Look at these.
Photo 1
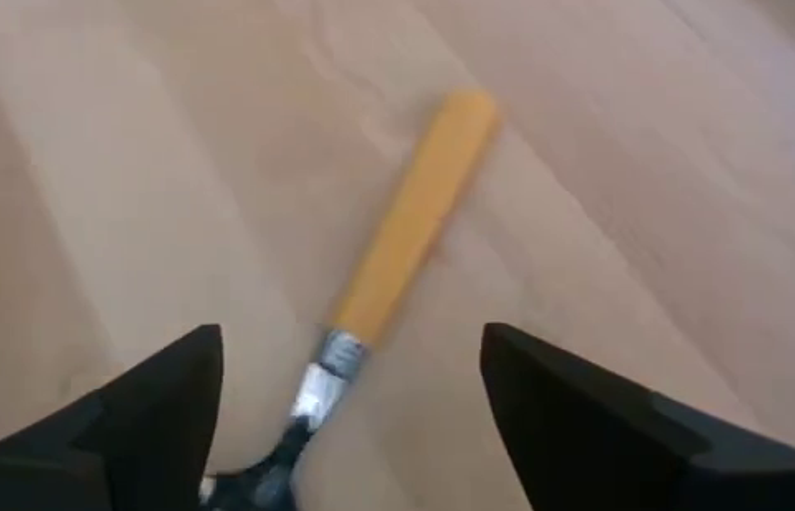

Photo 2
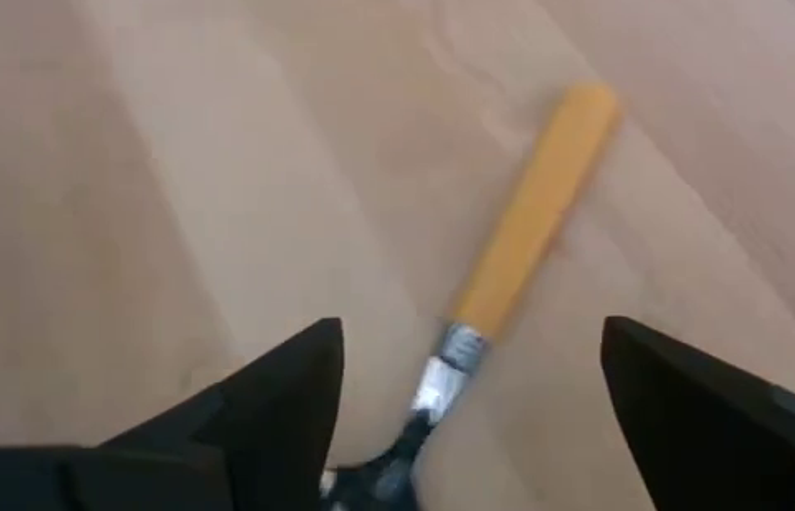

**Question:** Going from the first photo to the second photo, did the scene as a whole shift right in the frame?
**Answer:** Yes.

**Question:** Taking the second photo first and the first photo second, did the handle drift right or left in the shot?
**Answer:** Left.

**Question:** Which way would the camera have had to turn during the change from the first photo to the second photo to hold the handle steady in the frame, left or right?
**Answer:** Right.

